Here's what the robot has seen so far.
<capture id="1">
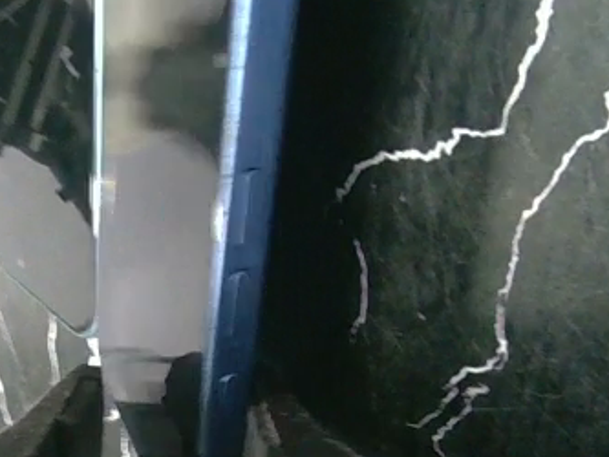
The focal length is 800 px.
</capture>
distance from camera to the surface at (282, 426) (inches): 4.4
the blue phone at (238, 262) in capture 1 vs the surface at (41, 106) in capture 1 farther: surface at (41, 106) in capture 1
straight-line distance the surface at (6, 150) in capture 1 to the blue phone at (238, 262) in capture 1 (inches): 4.7
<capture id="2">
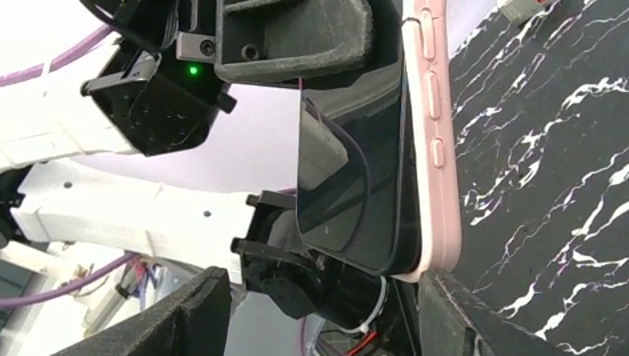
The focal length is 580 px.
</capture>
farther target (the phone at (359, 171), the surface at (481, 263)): surface at (481, 263)
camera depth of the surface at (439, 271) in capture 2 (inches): 5.5
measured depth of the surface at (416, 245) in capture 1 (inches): 4.6
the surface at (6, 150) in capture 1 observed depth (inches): 8.3
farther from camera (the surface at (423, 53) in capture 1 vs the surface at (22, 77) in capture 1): surface at (22, 77) in capture 1
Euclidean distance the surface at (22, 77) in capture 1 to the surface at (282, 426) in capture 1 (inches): 4.9
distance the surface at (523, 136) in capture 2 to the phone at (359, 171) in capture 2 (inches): 14.6
